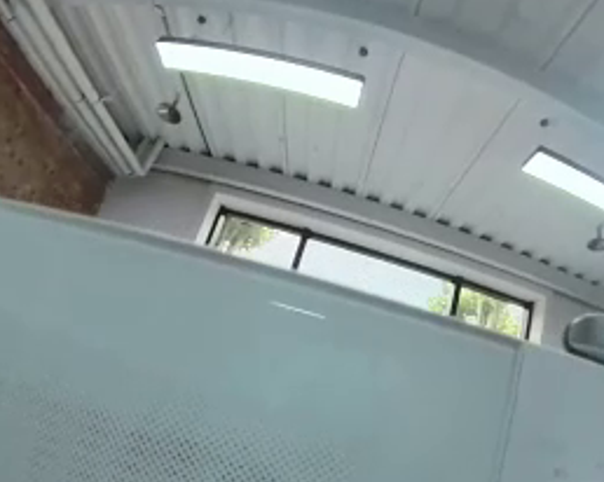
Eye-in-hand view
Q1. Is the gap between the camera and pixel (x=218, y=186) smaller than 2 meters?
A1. No

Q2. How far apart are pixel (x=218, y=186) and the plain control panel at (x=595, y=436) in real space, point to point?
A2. About 3.54 meters apart.

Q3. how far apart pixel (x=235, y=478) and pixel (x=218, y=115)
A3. I get 3.09 meters.

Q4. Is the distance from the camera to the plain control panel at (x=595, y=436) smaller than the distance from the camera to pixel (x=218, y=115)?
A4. Yes

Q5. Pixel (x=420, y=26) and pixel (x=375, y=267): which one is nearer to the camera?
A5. Pixel (x=420, y=26).

